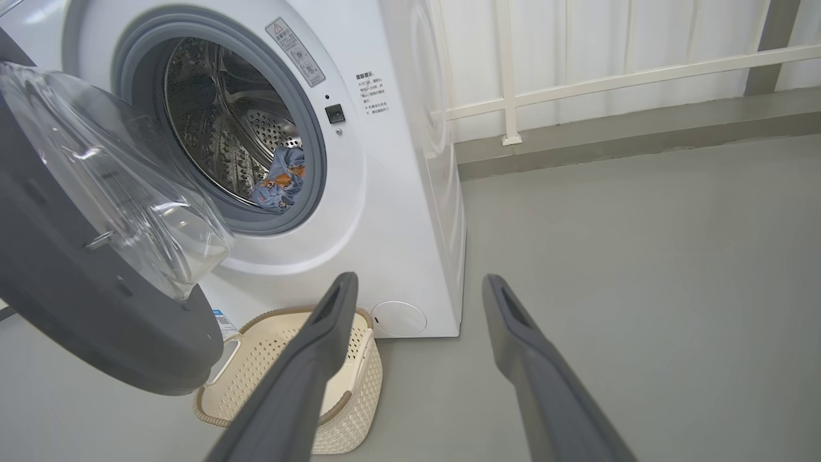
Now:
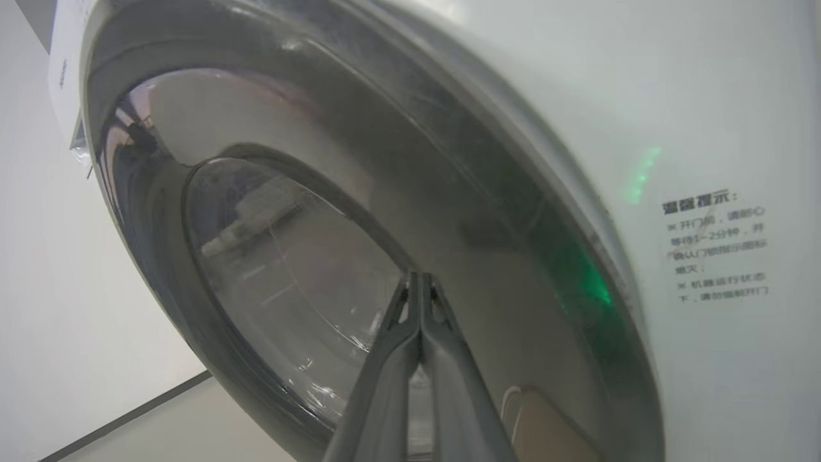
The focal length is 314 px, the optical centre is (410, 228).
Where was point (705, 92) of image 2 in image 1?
[361, 45]
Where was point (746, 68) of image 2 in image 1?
[369, 39]
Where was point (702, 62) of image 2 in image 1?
[360, 36]
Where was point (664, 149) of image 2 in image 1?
[355, 60]
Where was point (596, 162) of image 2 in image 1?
[340, 63]
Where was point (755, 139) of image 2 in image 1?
[374, 59]
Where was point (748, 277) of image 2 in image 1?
[382, 104]
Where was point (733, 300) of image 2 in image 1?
[379, 110]
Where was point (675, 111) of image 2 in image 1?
[356, 49]
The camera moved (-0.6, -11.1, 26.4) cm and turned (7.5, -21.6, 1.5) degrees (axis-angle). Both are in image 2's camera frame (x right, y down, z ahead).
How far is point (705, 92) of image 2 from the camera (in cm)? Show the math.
Match in image 1: (361, 45)
Lens distortion: too large to triangulate
Depth by eye: about 7.9 cm
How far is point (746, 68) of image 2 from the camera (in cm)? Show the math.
Match in image 1: (369, 39)
Lens distortion: too large to triangulate
Depth by eye: about 7.3 cm
